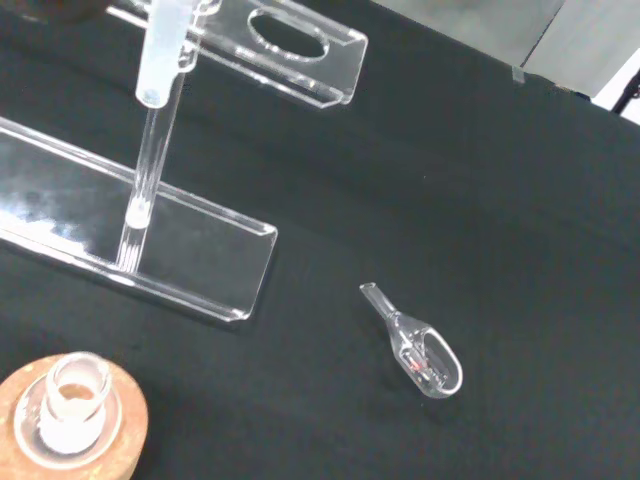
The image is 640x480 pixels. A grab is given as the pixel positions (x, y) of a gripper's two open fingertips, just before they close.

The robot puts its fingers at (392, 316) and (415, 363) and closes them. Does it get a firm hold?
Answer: No

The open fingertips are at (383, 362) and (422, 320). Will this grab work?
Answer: Yes

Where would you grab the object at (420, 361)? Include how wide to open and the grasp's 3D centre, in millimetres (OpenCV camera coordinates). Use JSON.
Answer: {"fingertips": [[369, 339], [424, 318]], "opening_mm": 59, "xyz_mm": [58, 67, 469]}

